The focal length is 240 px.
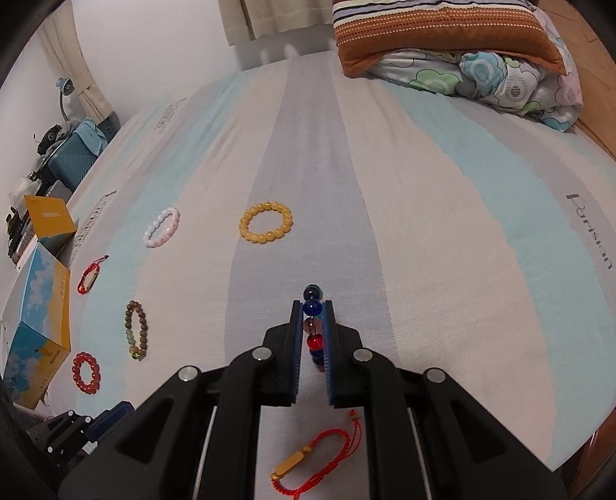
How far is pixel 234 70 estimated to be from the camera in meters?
0.826

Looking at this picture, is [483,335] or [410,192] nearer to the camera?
[483,335]

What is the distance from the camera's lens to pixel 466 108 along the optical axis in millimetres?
413

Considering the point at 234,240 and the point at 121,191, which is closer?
the point at 234,240

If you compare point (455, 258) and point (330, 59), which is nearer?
point (455, 258)

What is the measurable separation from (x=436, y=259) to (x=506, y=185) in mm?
186

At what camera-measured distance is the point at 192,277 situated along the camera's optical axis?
0.806 feet

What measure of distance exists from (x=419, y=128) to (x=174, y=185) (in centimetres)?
47.1

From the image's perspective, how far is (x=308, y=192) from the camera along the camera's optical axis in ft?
0.958

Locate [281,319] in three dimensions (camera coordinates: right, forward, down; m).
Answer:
(-0.030, 0.203, 0.060)

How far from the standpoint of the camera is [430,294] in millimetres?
191

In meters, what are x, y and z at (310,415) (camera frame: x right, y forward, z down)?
(-0.003, 0.153, 0.128)

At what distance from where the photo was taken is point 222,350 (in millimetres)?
193

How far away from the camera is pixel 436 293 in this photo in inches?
7.46

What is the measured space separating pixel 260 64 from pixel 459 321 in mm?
1185

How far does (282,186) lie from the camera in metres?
0.311

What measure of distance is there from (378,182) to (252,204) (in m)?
0.164
